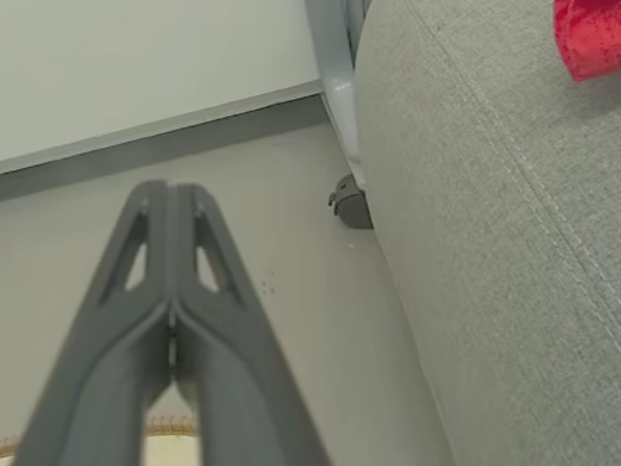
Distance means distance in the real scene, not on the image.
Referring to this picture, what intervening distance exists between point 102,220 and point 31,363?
0.707 feet

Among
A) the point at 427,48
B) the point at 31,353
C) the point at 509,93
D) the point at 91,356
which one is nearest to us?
the point at 91,356

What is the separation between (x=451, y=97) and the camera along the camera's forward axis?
403mm

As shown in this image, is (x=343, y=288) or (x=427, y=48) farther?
(x=343, y=288)

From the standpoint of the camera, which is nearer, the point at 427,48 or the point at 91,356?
the point at 91,356

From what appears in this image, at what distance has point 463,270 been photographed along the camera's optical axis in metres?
0.369

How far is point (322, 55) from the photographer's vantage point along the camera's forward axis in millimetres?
838

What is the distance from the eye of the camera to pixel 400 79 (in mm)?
459

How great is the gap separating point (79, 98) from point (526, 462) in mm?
678

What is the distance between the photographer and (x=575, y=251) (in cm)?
31.0

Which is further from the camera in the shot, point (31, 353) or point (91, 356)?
point (31, 353)

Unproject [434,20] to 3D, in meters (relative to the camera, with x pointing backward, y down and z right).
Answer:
(-0.445, -0.133, 0.076)

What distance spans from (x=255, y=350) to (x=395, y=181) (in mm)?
401

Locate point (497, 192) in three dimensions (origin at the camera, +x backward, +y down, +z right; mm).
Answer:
(-352, -20, 85)

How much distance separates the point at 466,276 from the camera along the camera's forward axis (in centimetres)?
36.6

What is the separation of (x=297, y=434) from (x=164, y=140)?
93.3 cm

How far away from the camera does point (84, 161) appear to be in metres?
0.963

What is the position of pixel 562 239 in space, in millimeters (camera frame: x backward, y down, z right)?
(-316, 1, 101)

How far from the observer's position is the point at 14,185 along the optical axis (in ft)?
3.130

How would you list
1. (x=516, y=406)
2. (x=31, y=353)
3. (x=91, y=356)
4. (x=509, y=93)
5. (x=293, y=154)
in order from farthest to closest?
(x=293, y=154) → (x=31, y=353) → (x=509, y=93) → (x=516, y=406) → (x=91, y=356)

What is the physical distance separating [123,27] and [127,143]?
239 millimetres

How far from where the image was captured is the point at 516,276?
1.082 ft

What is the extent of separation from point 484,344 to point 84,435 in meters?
0.304
